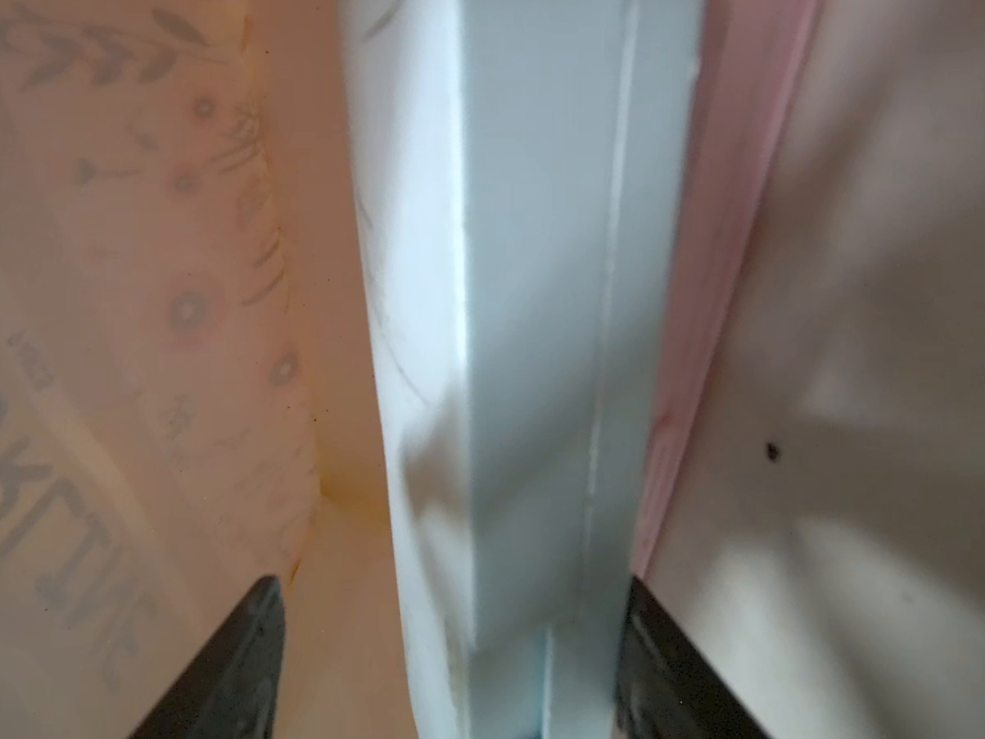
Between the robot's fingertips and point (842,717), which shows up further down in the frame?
point (842,717)
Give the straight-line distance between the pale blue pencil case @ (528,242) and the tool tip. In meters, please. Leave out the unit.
0.068
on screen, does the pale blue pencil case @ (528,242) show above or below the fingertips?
above
